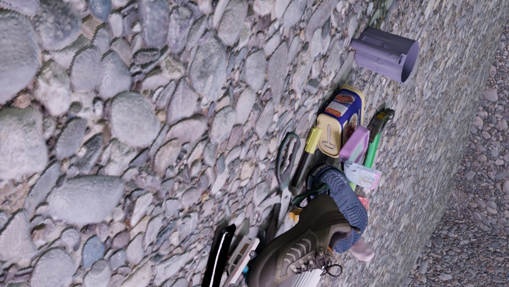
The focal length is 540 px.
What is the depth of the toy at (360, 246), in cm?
141.3
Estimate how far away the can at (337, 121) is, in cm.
107.2
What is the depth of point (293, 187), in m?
1.006
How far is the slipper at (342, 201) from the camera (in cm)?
119.6
